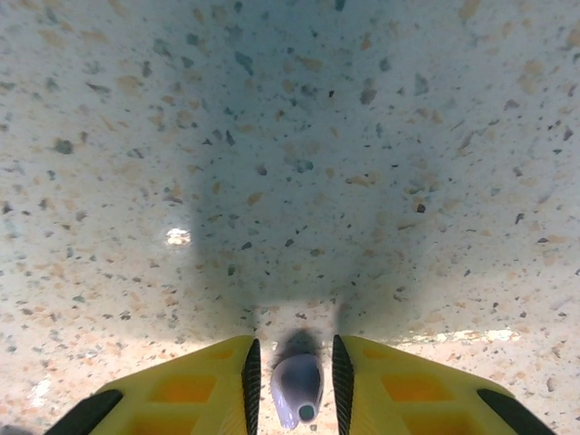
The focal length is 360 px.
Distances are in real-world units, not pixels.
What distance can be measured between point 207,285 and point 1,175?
51 millimetres

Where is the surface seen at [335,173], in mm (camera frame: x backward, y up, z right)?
(-74, 10, 9)

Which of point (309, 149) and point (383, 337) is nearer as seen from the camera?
point (309, 149)

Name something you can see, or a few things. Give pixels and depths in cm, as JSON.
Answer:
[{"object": "speckled table", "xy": [271, 136], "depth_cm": 7.1}, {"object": "earbud", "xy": [297, 385], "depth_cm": 9.1}]

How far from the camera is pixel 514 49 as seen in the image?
62mm

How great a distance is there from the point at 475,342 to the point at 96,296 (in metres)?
0.10

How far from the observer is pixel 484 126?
6.8 centimetres

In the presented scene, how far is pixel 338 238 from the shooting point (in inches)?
3.19

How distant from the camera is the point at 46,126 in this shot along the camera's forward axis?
0.07 metres

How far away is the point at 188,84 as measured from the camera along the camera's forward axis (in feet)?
0.22

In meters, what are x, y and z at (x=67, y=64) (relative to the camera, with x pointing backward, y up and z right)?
(-0.066, 0.029, -0.042)

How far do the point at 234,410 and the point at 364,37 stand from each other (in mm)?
69

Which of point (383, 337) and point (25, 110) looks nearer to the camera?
point (25, 110)

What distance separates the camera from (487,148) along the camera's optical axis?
0.230 feet

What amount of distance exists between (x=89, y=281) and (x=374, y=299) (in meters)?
0.07

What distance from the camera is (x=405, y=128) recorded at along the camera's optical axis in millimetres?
69

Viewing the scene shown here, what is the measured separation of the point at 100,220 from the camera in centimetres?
8.1
